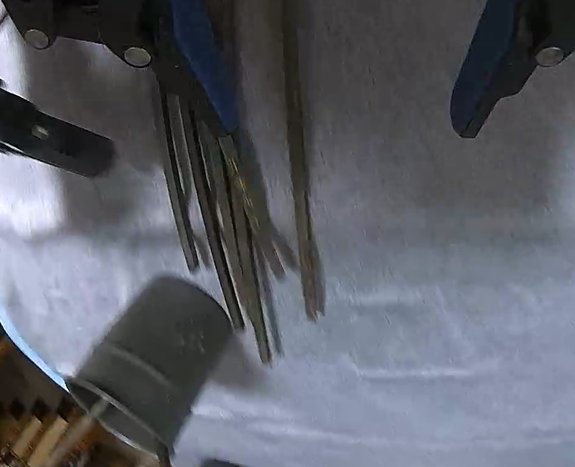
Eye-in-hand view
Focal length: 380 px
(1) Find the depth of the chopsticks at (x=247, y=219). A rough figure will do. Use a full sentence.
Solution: The picture puts the chopsticks at (x=247, y=219) at a depth of 0.20 metres.
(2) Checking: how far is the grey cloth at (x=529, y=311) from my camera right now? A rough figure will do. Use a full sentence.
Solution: The camera is separated from the grey cloth at (x=529, y=311) by 0.17 metres.
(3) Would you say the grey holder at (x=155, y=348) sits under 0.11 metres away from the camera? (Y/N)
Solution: N
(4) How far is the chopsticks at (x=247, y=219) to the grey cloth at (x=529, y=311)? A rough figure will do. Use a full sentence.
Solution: distance from the chopsticks at (x=247, y=219) to the grey cloth at (x=529, y=311) is roughly 0.16 metres
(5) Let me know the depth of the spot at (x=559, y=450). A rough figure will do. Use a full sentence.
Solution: Seen from the camera, the spot at (x=559, y=450) lies at a depth of 0.24 metres.
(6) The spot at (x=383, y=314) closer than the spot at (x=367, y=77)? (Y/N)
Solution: N
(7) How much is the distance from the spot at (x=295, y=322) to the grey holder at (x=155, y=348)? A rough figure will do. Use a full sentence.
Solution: Measured in 3D, the distance from the spot at (x=295, y=322) to the grey holder at (x=155, y=348) is 0.09 metres.
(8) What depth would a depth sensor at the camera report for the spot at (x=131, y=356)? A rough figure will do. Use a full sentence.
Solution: From the viewpoint of this photo, the spot at (x=131, y=356) is 0.20 metres away.
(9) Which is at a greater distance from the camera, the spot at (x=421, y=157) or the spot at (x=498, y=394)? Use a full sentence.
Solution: Seen from the camera, of the spot at (x=421, y=157) and the spot at (x=498, y=394) the further one is the spot at (x=498, y=394).
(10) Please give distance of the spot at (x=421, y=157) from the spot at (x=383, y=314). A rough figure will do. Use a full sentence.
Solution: As the crow flies, the spot at (x=421, y=157) to the spot at (x=383, y=314) is 0.10 metres.
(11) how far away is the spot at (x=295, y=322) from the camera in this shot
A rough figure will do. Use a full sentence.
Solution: The spot at (x=295, y=322) lies at roughly 0.24 metres from the camera.
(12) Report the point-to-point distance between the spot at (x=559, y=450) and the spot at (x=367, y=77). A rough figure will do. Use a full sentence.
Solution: Going straight from the spot at (x=559, y=450) to the spot at (x=367, y=77) covers 0.35 metres.
